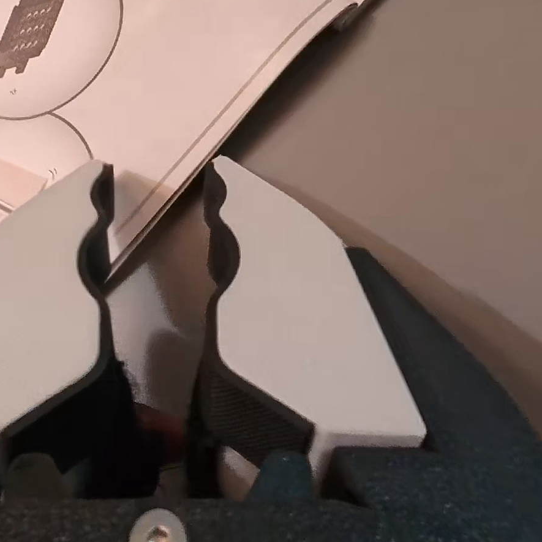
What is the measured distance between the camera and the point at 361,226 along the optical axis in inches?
5.48

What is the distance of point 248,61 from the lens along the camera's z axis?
140mm

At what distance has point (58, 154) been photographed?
14.5 cm

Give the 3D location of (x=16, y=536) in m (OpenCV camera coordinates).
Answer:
(-0.026, 0.027, 0.050)

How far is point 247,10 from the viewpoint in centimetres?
14.3

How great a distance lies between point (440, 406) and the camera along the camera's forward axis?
0.08 metres

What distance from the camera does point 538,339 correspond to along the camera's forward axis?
133 mm

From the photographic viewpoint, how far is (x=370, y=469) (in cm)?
6.8

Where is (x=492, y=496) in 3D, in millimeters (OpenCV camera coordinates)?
(23, 24, 68)

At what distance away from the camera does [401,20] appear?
0.15 meters

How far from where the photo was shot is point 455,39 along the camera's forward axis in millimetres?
144

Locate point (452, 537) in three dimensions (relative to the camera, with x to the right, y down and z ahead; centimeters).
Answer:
(1.8, 2.7, 6.4)
